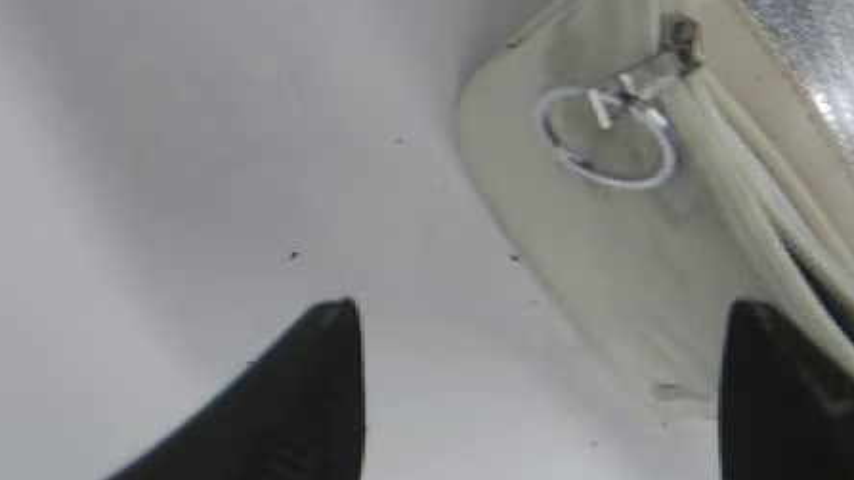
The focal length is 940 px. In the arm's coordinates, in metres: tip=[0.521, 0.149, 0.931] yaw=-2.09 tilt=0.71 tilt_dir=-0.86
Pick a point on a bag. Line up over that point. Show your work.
Bag: pixel (833, 98)
Spot straight below the gripper: (378, 394)
Offset right in the picture: about 0.072 m
Offset up in the picture: about 0.058 m
Picture right, in the arm's axes = (cos(yaw), sin(yaw)) = (cos(-2.09), sin(-2.09)) = (-0.496, -0.868)
Picture up, in the arm's axes = (-sin(yaw), cos(yaw)) = (0.868, -0.496)
Move = offset right * picture right + offset up * picture up = 0.072 * (-0.496, -0.868) + 0.058 * (0.868, -0.496) = (0.015, -0.091) m
Goal = tip + move = (0.521, 0.149) + (0.015, -0.091) = (0.536, 0.058) m
Distance to move = sqrt(0.015^2 + (-0.091)^2) = 0.092 m
Lined up already (within 0.02 m)? 0.092 >= 0.02, so no
